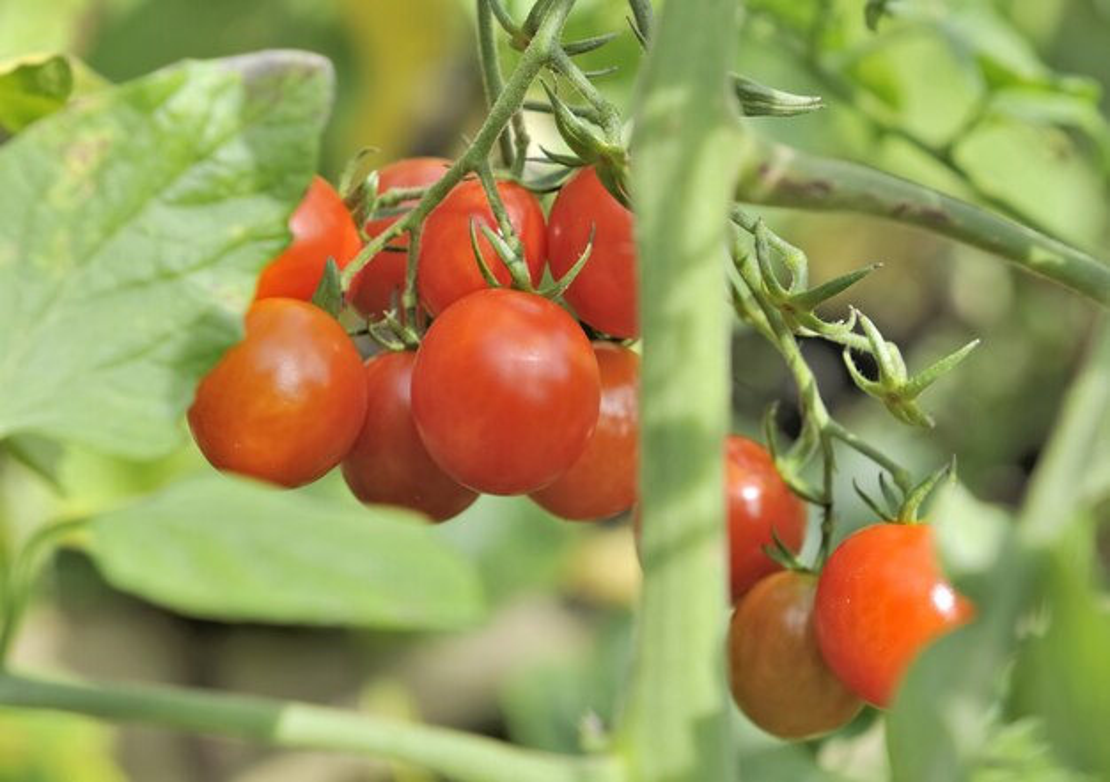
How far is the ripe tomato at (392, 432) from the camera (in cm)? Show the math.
Endpoints: (368, 360), (440, 523)
Physical size ~ 2.6 cm
Size in the image = sqrt((440 - 368)**2 + (523 - 360)**2) = 178 px
Focal length ~ 3200 px
Depth = focal length * physical size / size in the image = 3200 * 2.6 / 178 = 46.7 cm
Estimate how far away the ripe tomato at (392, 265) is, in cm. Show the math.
Endpoints: (420, 157), (361, 316)
Physical size ~ 2.5 cm
Size in the image = sqrt((420 - 361)**2 + (316 - 157)**2) = 170 px
Depth = focal length * physical size / size in the image = 3200 * 2.5 / 170 = 47.1 cm
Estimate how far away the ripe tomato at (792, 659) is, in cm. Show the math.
Endpoints: (759, 581), (817, 736)
Physical size ~ 2.4 cm
Size in the image = sqrt((817 - 759)**2 + (736 - 581)**2) = 165 px
Depth = focal length * physical size / size in the image = 3200 * 2.4 / 165 = 46.5 cm
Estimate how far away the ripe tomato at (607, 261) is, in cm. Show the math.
Endpoints: (587, 167), (597, 332)
Physical size ~ 2.3 cm
Size in the image = sqrt((597 - 587)**2 + (332 - 167)**2) = 165 px
Depth = focal length * physical size / size in the image = 3200 * 2.3 / 165 = 44.6 cm
